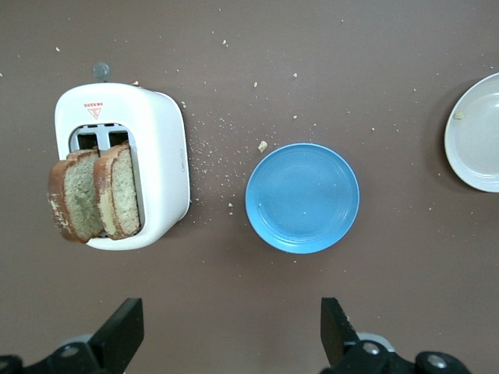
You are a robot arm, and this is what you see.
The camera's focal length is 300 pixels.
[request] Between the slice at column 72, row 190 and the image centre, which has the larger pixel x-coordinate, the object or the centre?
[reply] The centre.
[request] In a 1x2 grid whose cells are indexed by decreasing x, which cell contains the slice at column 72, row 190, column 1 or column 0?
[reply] Column 1.
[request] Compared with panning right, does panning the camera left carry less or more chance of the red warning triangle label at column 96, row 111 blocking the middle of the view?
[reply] More.
